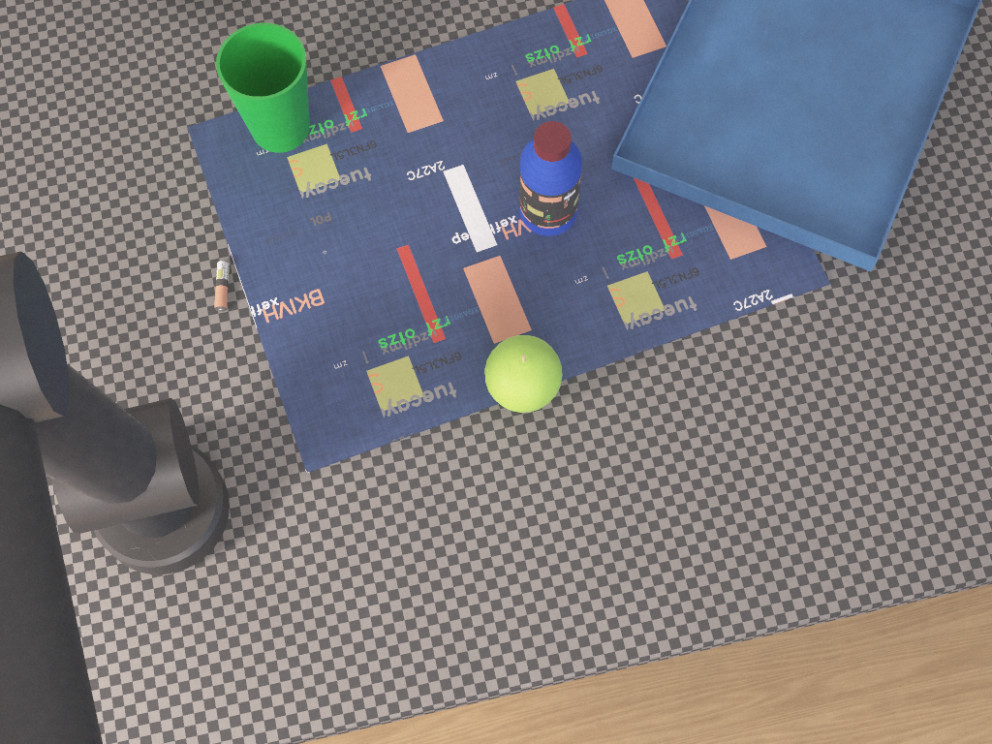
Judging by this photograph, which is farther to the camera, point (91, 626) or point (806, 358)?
point (806, 358)

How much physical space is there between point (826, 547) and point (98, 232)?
2.245ft

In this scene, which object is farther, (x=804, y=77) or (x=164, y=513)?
(x=804, y=77)

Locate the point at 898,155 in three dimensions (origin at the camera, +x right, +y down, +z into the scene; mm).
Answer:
(361, -194, 1260)

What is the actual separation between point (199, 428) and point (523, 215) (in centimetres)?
33.4

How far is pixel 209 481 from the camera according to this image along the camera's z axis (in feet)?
3.694

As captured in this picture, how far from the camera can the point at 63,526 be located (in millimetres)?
1150

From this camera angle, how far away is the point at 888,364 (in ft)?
3.918

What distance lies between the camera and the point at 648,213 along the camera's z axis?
124.5 cm

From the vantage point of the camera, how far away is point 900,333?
1204 mm

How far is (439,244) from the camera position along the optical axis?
123.6cm

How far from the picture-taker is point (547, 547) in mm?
1140

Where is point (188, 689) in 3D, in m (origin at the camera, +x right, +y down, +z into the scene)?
(-0.241, 0.249, 1.102)

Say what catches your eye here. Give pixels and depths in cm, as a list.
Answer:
- bottle (549, 180): 115.1 cm

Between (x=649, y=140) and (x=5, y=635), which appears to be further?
(x=649, y=140)

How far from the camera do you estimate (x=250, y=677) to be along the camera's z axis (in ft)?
3.626

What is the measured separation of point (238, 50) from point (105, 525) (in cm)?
43.3

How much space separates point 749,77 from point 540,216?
0.252m
